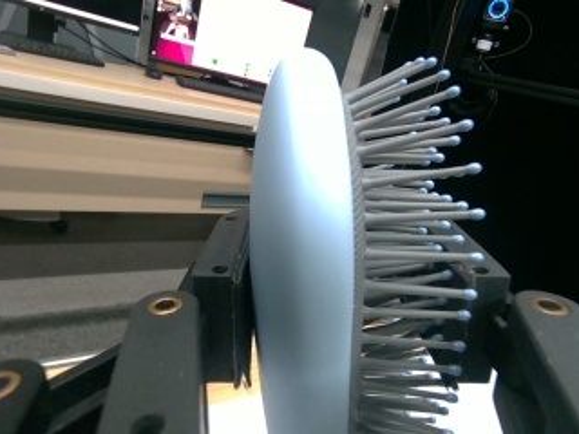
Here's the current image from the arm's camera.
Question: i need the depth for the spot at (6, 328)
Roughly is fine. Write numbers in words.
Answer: one hundred seventeen centimetres

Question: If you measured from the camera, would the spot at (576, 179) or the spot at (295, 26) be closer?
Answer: the spot at (576, 179)

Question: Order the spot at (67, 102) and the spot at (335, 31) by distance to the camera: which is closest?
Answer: the spot at (67, 102)

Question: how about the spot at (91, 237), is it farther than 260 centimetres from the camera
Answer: no

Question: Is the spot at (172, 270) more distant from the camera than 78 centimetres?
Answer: yes

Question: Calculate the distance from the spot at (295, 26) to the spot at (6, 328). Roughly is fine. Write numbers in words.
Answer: one hundred forty-nine centimetres

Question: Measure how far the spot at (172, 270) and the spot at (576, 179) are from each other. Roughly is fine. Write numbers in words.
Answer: one hundred forty-four centimetres

